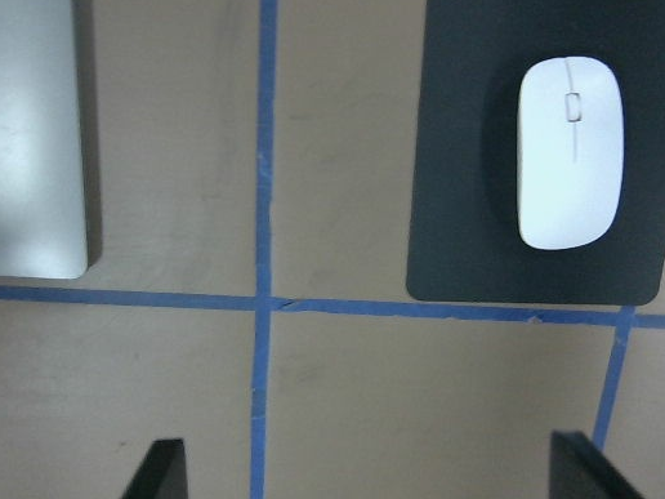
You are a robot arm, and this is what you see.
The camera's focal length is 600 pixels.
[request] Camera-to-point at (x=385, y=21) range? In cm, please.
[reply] ~33.1 cm
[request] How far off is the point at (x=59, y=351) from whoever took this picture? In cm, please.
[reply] ~38.7 cm
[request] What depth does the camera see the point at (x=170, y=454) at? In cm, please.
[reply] ~13.6 cm
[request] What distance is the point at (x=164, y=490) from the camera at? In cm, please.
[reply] ~12.7 cm
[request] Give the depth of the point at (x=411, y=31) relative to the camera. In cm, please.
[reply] ~33.3 cm
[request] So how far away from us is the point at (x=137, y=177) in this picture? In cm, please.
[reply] ~35.3 cm
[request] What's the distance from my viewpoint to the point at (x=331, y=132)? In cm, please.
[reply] ~34.9 cm
